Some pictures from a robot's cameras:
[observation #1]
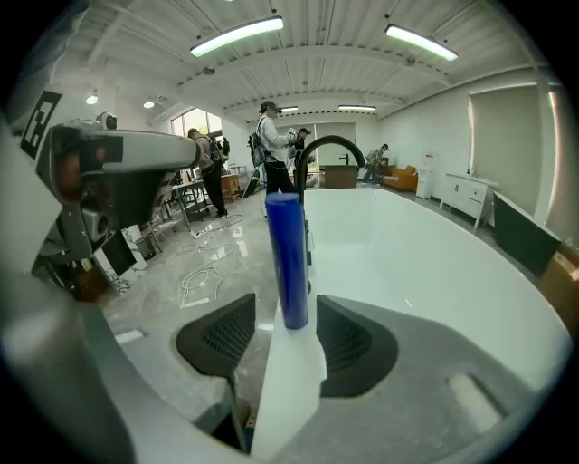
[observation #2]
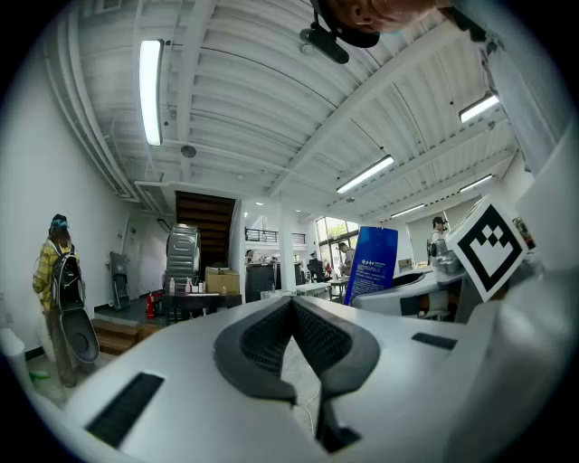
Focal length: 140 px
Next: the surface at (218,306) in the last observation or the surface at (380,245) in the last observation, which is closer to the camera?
the surface at (380,245) in the last observation
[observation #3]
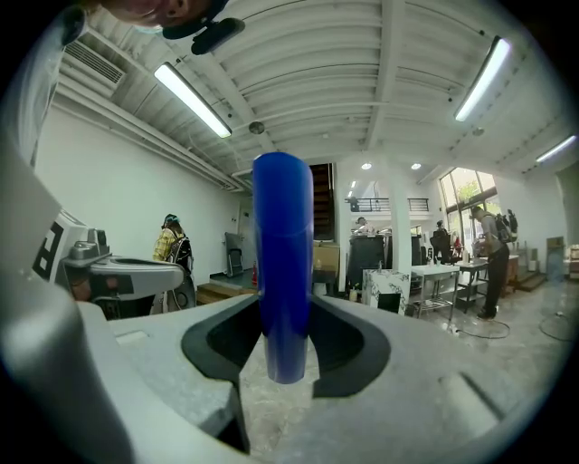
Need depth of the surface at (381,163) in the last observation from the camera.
6.5 feet
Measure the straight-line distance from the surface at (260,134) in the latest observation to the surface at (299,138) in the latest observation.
2.1 feet
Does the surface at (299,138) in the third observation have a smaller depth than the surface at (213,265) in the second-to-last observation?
yes
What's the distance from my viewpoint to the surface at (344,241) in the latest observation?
6.9 feet
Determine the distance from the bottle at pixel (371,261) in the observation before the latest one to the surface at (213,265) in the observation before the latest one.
11.0 feet
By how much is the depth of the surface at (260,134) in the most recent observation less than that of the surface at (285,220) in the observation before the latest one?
3.7 feet
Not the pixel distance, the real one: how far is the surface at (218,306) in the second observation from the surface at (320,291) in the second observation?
6.6 feet
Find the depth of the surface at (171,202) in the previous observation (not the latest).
8.4 feet
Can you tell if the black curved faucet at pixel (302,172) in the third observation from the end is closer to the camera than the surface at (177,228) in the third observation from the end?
yes
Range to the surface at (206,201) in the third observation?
9.2 feet
